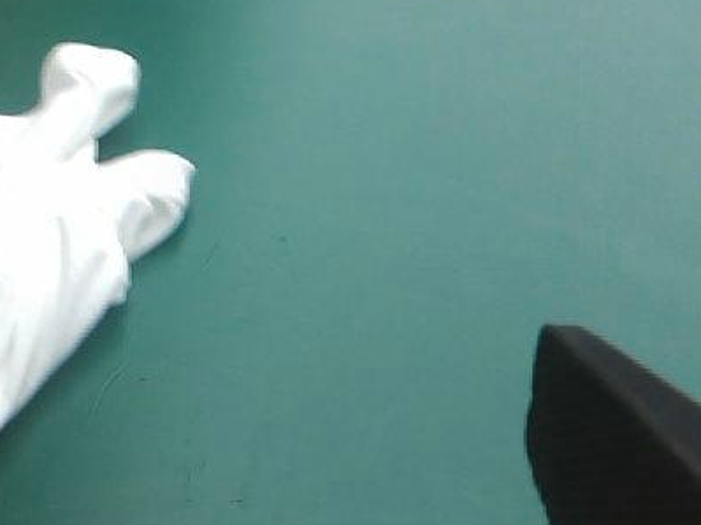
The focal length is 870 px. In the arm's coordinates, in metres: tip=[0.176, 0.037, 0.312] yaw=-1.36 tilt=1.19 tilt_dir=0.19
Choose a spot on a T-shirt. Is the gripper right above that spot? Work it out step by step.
T-shirt: at (25, 225)
Going straight down, the gripper lands: below the image
Error right in the image ≈ -0.095 m
Error up in the image ≈ 0.222 m
Image right, in the arm's axes = (cos(yaw), sin(yaw)) = (cos(-1.36), sin(-1.36)) = (0.209, -0.978)
Image up, in the arm's axes = (-sin(yaw), cos(yaw)) = (0.978, 0.209)
Move = error right × image right + error up × image up = -0.095 × (0.209, -0.978) + 0.222 × (0.978, 0.209) = (0.197, 0.139) m
Goal = tip + move = (0.176, 0.037) + (0.197, 0.139) = (0.373, 0.176) m
Length of the move = √(0.197² + 0.139²) = 0.241 m
Lined up (within 0.02 m)? 0.241 ≥ 0.02, so no
